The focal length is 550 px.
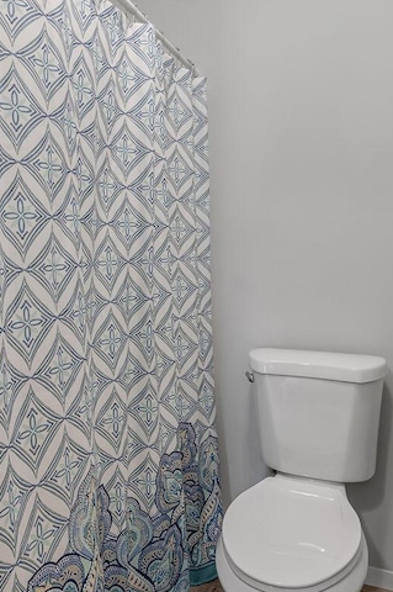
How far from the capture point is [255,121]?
80.2 inches

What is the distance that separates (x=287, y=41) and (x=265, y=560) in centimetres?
168

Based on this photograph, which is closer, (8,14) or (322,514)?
(8,14)

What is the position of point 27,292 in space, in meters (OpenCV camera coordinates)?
(-0.34, -0.01, 1.08)

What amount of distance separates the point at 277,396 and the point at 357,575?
0.58 meters

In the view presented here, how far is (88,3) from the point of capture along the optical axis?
4.17ft

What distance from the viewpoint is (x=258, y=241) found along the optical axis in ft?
6.80

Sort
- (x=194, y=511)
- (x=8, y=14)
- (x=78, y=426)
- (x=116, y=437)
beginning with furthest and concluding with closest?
(x=194, y=511) > (x=116, y=437) > (x=78, y=426) > (x=8, y=14)

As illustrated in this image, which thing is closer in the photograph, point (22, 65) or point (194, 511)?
point (22, 65)

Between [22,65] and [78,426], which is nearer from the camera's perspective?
[22,65]

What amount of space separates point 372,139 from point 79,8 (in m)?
1.11

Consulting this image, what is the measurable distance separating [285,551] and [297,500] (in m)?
0.30

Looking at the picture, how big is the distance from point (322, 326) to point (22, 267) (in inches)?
48.8

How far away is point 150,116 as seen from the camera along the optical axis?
62.9 inches

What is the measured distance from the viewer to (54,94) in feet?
3.77

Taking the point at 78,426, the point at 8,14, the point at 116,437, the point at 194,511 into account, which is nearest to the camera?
the point at 8,14

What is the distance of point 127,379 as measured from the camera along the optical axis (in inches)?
60.6

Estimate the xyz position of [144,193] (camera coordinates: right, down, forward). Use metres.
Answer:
(-0.15, -0.31, 1.58)

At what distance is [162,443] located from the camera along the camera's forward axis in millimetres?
1707

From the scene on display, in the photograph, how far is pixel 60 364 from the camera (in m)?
1.18

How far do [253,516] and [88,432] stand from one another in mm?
629

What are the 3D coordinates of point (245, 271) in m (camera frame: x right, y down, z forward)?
(0.18, -0.10, 2.10)

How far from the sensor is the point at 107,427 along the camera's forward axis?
4.75 ft
